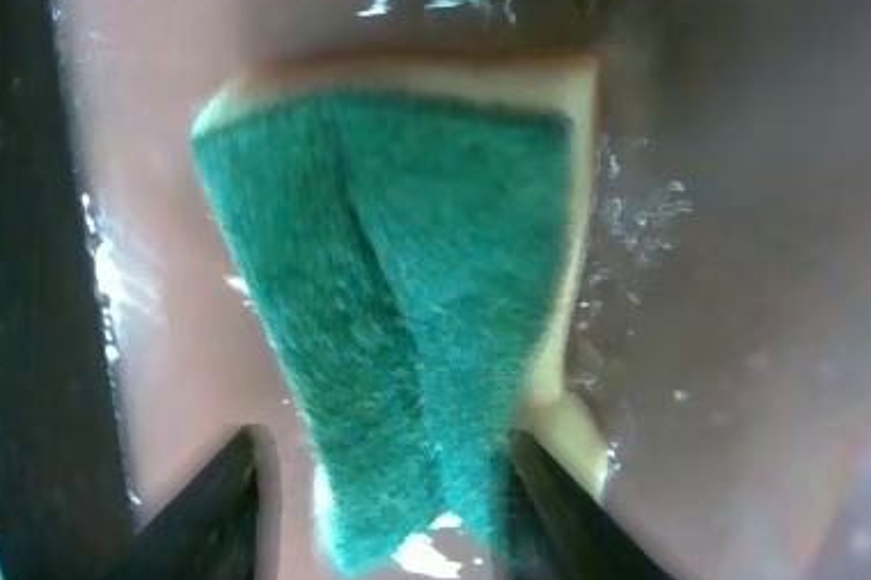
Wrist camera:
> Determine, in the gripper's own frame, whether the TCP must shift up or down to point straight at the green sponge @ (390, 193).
In the gripper's frame, the vertical direction toward the green sponge @ (390, 193) is up.
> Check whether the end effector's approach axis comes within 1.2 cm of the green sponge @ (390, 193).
No
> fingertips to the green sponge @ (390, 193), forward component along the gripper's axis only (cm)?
The approach-axis offset between the TCP and the green sponge @ (390, 193) is 1.8 cm.
